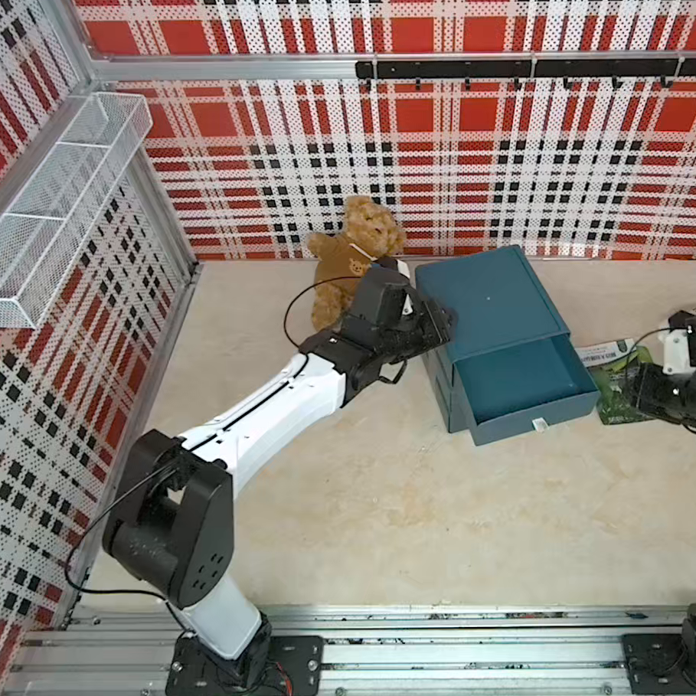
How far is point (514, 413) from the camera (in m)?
0.755
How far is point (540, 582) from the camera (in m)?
0.833
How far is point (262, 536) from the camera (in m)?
0.867
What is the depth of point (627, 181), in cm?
113.7
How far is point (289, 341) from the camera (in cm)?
64.1
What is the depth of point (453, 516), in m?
0.879
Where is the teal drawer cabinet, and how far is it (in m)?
(511, 358), 0.811 m
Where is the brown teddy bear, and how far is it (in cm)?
(370, 231), 111.7 cm
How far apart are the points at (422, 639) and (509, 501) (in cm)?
24.0
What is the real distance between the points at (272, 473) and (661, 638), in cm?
62.6
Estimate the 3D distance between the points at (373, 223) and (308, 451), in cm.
46.1
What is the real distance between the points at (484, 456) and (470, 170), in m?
0.554
